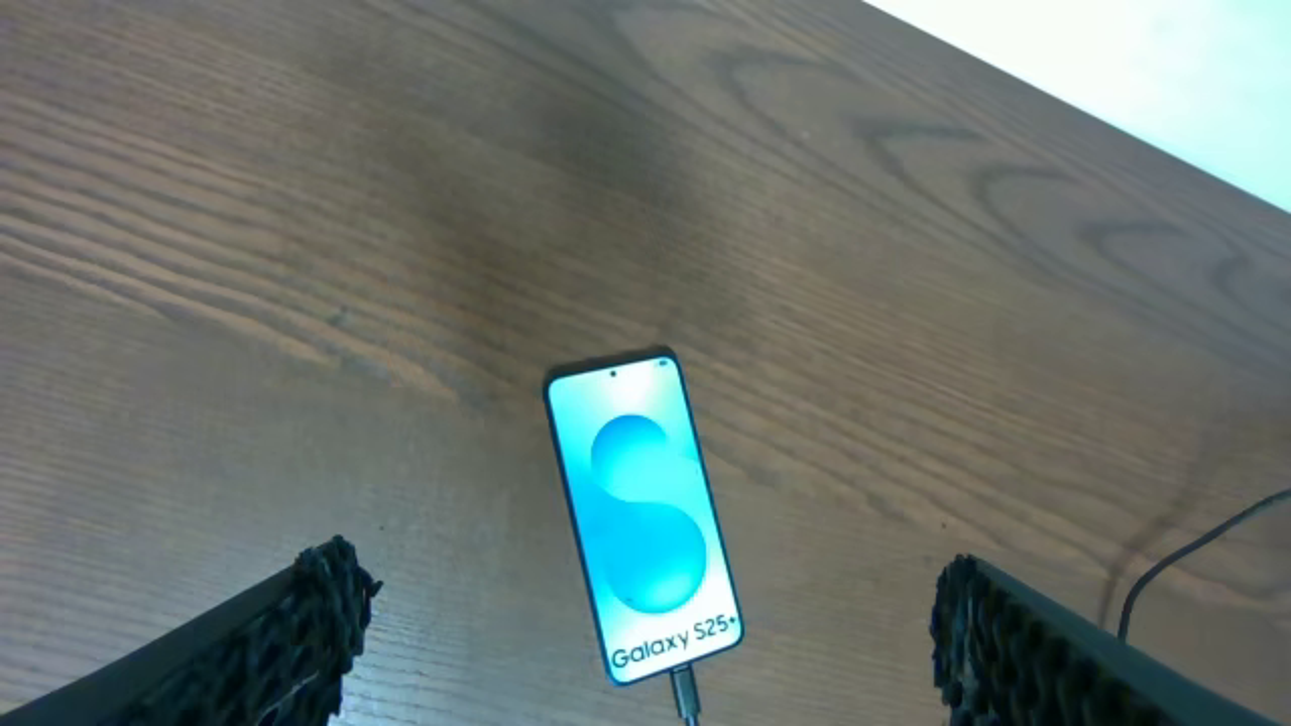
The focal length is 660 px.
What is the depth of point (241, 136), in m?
0.320
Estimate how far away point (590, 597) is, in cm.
32.8
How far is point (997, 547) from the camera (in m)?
0.408
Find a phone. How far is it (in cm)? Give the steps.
Location: (642, 513)
Endpoints: (603, 357), (679, 664)
Size in pixels = √((679 - 603)² + (664 - 357)²) = 316 px
Physical size ≈ 16.2 cm
Depth = focal length × physical size / size in pixels = 660 × 16.2 / 316 = 33.8 cm
